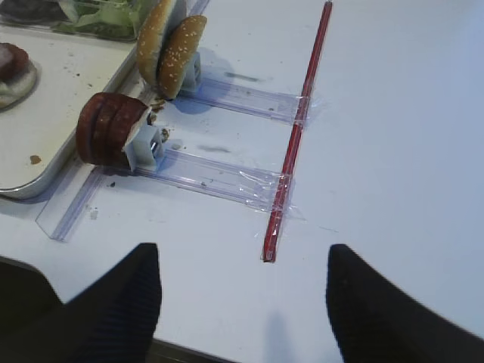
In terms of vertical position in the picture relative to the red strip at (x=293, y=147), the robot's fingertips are further down.
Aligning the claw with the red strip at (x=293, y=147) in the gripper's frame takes 5.0 cm to the right and 4.0 cm down.
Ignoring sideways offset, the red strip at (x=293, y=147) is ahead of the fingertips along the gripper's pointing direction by 25.0 cm.
